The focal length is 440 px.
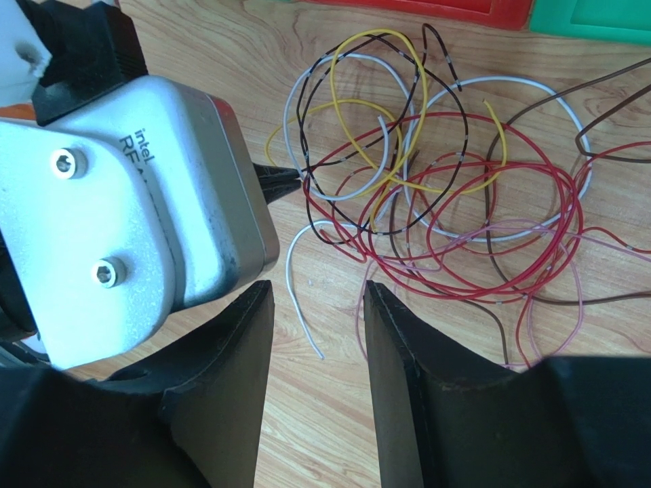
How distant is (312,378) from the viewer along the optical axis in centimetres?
32.1

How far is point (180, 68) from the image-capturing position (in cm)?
30.6

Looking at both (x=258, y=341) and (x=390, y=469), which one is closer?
(x=390, y=469)

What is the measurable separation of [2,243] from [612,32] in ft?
0.814

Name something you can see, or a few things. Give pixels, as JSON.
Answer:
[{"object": "cables", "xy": [462, 203]}]

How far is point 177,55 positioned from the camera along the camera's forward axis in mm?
304

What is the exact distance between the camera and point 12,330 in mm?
144

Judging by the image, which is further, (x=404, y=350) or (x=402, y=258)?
(x=402, y=258)

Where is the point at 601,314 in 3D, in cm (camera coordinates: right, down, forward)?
(14.8, 3.8, 23.4)

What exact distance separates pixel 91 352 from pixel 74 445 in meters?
0.049

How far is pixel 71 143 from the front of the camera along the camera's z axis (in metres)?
0.073

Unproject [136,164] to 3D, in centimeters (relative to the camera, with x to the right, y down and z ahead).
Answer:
(-3.2, -1.4, 7.4)

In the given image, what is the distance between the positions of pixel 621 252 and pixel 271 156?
20.9cm

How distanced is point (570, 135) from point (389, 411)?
19.3cm

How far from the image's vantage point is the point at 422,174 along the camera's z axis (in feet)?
0.803

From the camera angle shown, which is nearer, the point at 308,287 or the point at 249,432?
the point at 249,432

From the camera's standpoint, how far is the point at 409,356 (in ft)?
0.268

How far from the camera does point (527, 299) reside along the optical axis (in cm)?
24.5
